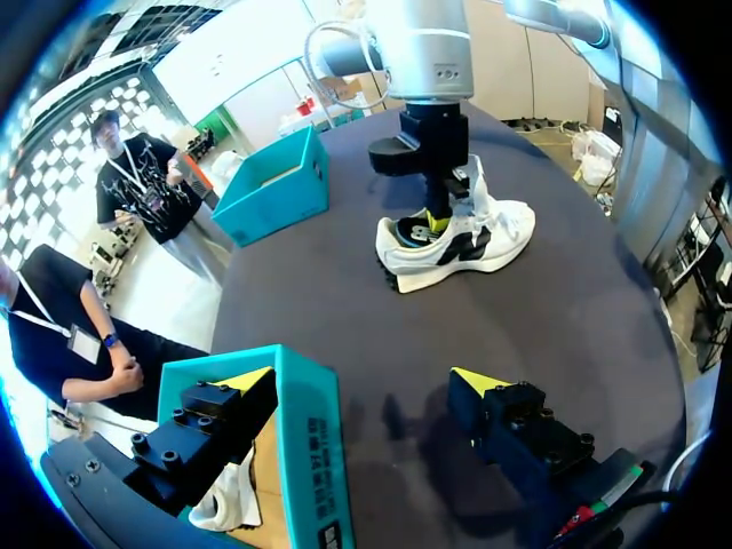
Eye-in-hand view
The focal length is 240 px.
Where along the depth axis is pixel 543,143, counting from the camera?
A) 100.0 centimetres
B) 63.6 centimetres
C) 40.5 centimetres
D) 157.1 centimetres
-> D) 157.1 centimetres
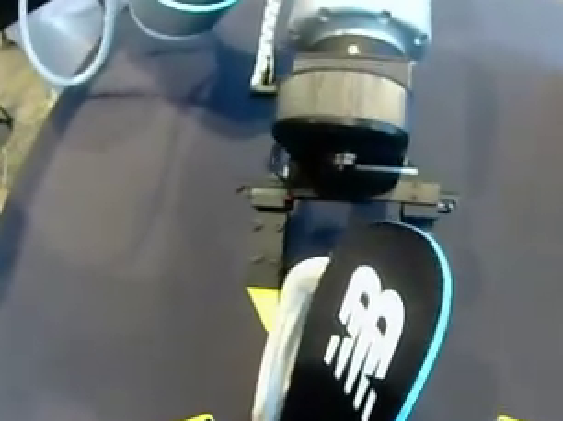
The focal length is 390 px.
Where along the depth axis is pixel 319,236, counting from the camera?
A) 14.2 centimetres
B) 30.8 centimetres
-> B) 30.8 centimetres
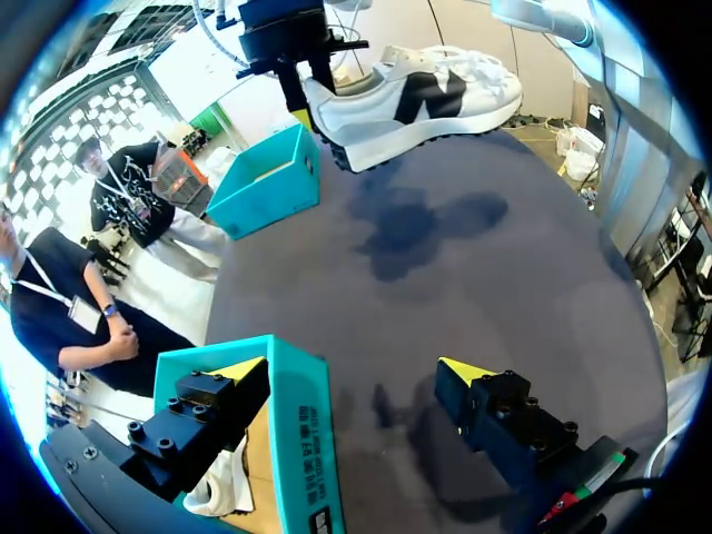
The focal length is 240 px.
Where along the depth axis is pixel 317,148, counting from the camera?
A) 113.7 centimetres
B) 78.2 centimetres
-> B) 78.2 centimetres
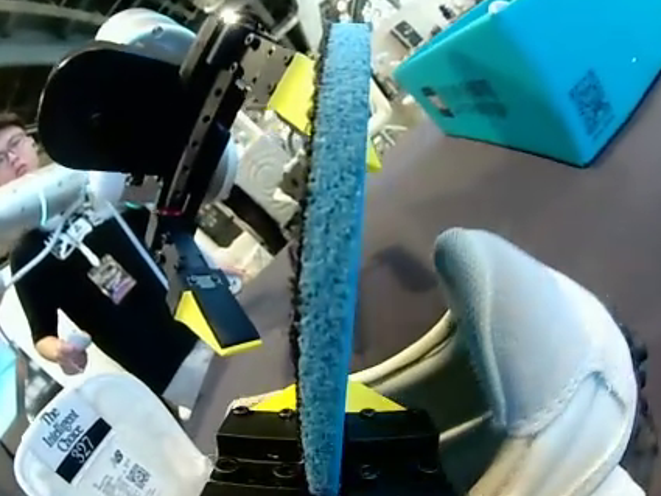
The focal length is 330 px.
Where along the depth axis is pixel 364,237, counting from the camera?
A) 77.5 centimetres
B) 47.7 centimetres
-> B) 47.7 centimetres
